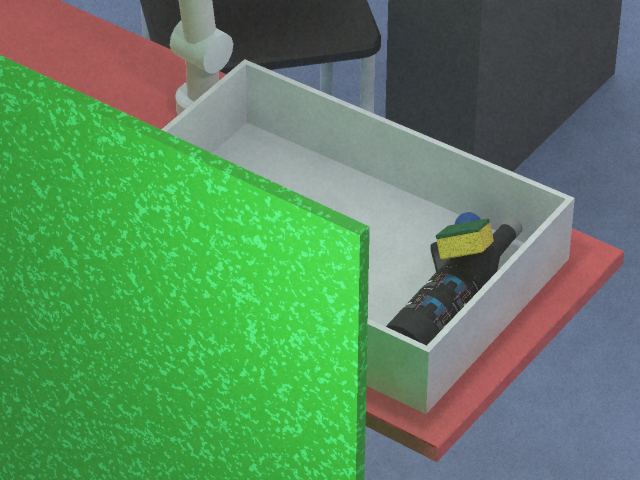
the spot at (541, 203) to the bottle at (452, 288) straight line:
0.23 m
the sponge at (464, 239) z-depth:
3.44 m
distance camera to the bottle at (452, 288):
3.47 m
